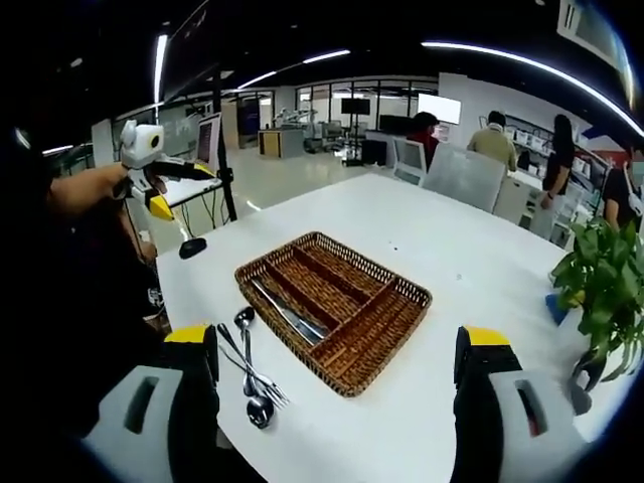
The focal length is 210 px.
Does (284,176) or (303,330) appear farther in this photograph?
(284,176)

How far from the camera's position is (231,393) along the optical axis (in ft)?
0.792

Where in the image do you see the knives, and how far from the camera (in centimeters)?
(289, 312), 38.9 centimeters

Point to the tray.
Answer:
(375,268)

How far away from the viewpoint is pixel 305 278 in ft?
1.582

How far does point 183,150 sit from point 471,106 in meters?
8.051

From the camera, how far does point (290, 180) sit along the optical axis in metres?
3.651

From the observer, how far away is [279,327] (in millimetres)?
319

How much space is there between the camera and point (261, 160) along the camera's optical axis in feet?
16.769

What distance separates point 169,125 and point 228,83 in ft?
7.482

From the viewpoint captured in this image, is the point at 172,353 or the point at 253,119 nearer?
the point at 172,353

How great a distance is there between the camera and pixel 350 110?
383.6cm

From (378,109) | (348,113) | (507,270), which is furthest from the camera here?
(378,109)

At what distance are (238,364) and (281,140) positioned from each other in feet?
17.242

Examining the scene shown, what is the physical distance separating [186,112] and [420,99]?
21.684 feet

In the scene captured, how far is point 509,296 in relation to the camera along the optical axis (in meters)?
0.405

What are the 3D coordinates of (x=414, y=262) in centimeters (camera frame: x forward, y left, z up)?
(54.4, -21.9, -7.2)

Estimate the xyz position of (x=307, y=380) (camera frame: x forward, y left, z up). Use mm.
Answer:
(280, 42, -233)

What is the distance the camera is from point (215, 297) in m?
0.422
